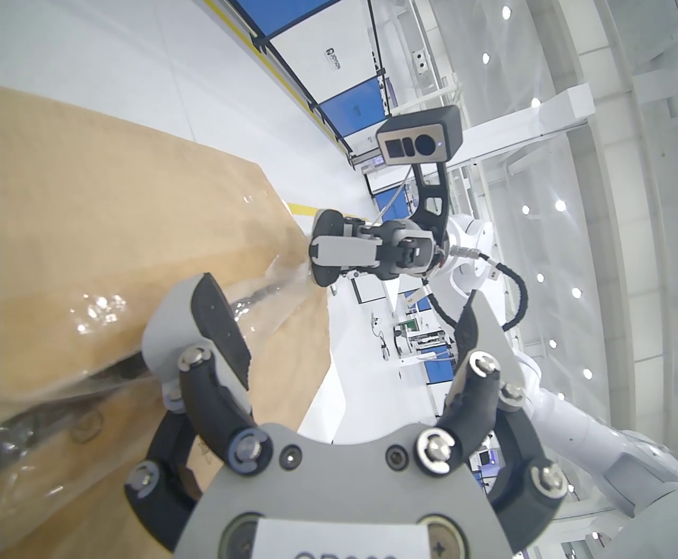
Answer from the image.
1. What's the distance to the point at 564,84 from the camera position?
Approx. 395.2 centimeters
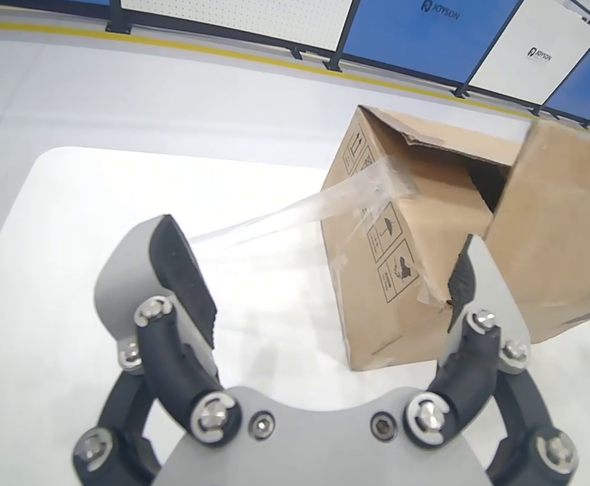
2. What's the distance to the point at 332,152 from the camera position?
Approx. 155.8 centimeters
